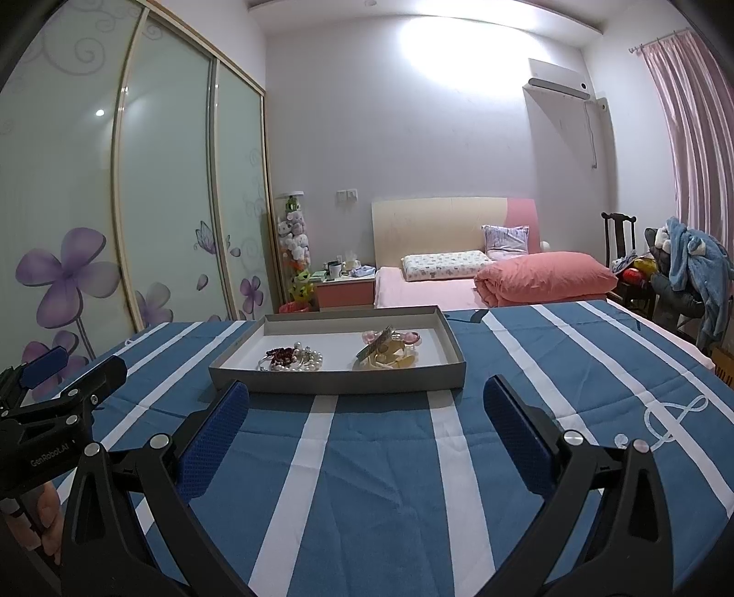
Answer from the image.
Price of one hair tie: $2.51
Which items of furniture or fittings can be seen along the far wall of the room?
A bed, a bedside cabinet and an air conditioner
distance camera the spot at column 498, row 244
2.11 meters
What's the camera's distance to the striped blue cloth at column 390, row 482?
0.19 meters
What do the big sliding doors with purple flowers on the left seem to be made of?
They seem to be made of frosted glass panels in gold-coloured frames.
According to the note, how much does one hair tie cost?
One hair tie costs $2.51.
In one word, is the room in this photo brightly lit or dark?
Bright
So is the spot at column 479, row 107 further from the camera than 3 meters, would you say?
no
